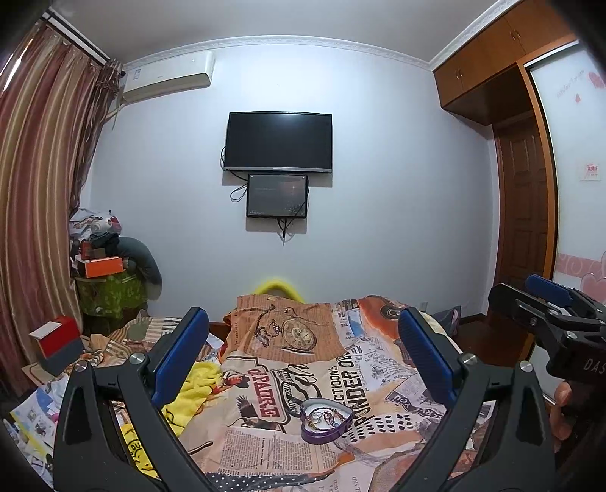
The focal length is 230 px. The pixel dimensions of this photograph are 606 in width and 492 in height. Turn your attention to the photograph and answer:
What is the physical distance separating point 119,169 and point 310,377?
2.013 metres

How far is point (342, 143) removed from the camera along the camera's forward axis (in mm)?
1556

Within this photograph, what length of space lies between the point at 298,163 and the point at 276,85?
0.687 meters

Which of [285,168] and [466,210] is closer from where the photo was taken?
[285,168]

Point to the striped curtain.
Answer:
(34, 212)

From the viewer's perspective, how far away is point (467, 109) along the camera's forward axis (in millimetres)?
1447

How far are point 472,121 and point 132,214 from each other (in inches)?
126.38

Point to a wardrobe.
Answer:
(581, 214)

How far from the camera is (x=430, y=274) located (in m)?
1.732

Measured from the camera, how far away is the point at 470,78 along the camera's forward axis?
1088 mm

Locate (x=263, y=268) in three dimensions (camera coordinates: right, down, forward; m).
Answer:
(-0.283, 0.174, 1.601)

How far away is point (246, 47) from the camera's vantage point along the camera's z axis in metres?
1.387

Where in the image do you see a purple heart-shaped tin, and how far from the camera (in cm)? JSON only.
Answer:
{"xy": [326, 420], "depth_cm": 33.3}

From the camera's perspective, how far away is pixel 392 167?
1606mm

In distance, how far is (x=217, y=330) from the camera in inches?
38.23

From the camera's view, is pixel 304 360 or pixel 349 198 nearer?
pixel 304 360

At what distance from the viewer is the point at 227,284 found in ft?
5.209

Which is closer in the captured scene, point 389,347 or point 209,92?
point 389,347

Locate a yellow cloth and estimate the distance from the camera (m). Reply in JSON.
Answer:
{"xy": [193, 393], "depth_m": 0.426}

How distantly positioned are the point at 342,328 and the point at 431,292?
1.290m

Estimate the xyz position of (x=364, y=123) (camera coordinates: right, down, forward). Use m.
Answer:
(0.457, -0.910, 1.553)

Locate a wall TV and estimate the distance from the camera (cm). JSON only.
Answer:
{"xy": [280, 142], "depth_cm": 145.3}
